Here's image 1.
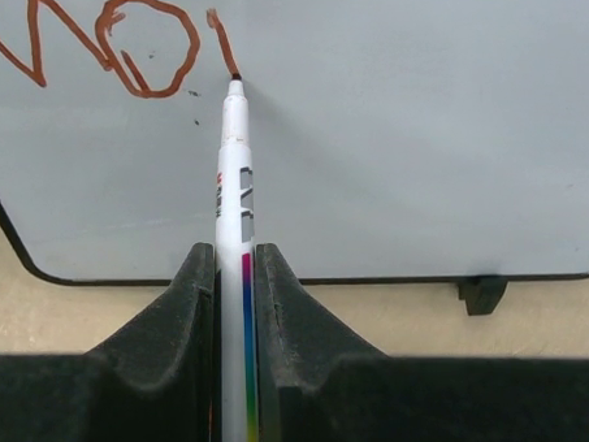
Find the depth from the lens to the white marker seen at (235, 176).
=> 6.1 in
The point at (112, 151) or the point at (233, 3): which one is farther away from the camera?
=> the point at (112, 151)
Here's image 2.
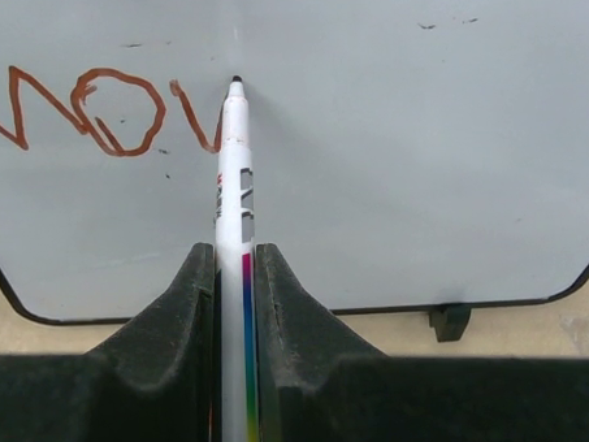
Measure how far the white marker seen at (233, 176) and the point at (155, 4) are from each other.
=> 2.3 in
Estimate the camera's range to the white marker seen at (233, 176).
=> 6.1 in
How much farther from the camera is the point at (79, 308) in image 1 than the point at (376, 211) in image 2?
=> 2.0 in
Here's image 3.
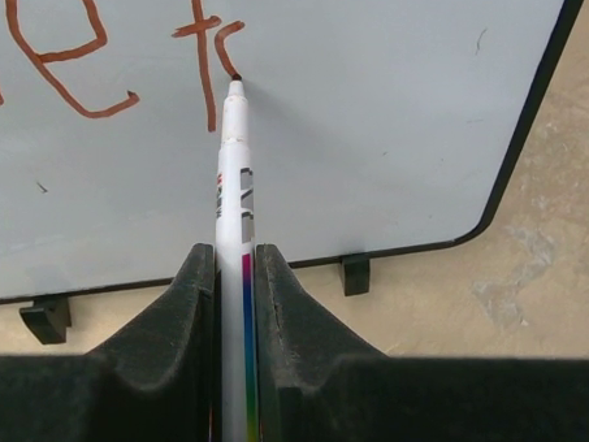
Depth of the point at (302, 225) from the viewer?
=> 10.0 in
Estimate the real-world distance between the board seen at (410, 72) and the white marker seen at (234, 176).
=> 3.0 in
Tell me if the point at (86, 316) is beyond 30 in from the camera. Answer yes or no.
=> no
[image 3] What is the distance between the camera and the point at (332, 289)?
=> 12.3 in
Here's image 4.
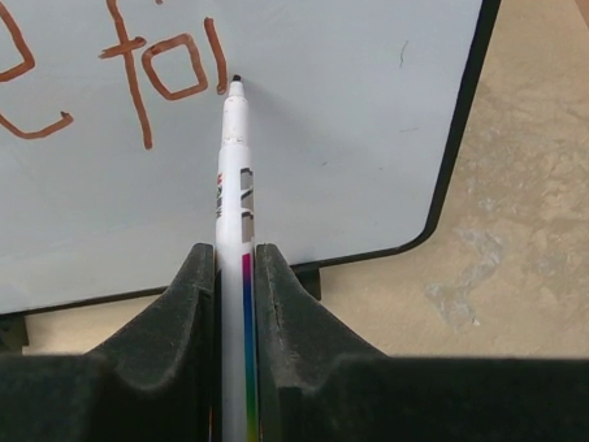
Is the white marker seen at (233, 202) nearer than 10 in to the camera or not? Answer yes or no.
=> yes
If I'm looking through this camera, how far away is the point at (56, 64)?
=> 6.6 in
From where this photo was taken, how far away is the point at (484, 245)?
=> 13.0 in
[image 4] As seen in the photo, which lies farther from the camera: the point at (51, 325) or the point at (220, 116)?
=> the point at (51, 325)
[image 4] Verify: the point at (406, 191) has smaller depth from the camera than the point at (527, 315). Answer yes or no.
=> yes
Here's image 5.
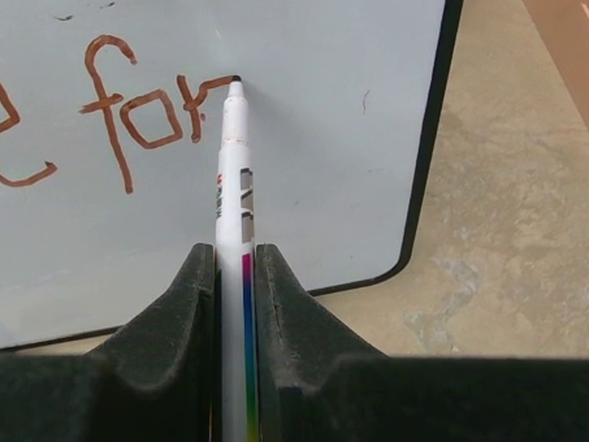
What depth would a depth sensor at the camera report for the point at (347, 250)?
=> 10.7 in
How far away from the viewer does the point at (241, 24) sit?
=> 6.7 in
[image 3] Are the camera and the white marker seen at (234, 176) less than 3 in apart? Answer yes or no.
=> no
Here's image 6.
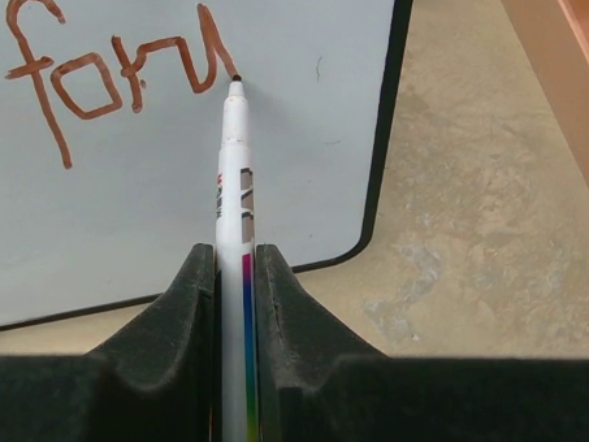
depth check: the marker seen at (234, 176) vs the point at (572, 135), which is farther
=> the point at (572, 135)
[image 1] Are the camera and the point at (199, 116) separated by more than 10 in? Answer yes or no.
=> no
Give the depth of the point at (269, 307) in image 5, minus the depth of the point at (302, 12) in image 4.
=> -2.9 in
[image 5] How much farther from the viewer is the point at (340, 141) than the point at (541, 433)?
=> 7.2 in
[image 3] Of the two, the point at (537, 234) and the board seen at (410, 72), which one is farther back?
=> the point at (537, 234)
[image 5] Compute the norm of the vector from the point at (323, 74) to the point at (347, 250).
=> 4.1 in
